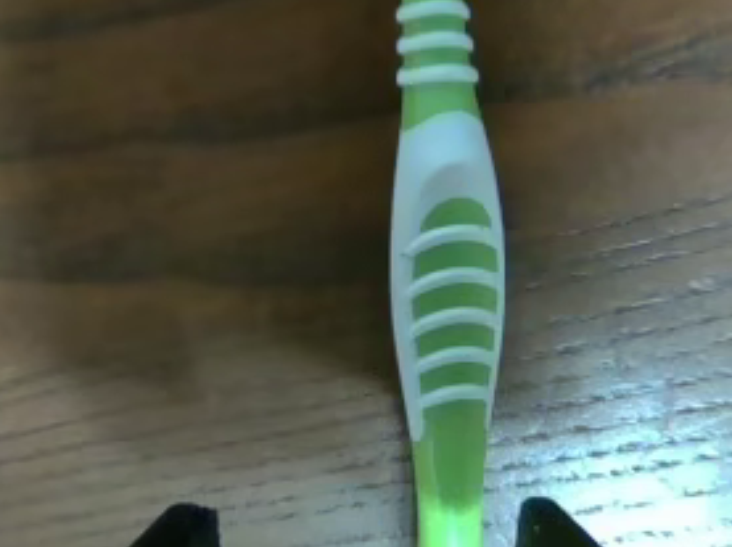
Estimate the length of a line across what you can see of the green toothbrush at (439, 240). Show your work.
Real size ≈ 1.2 cm
Opposite edges: (392, 240), (500, 240)
Size in the image = 500 - 392 = 108 px
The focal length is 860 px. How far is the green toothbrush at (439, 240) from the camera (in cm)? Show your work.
Depth = focal length × real size / size in the image = 860 × 1.2 / 108 = 9.6 cm
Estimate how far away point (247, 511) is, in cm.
12.0
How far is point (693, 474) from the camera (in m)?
0.112
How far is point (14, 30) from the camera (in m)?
0.107
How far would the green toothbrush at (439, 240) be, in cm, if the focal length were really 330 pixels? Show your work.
Depth = focal length × real size / size in the image = 330 × 1.2 / 108 = 3.7 cm
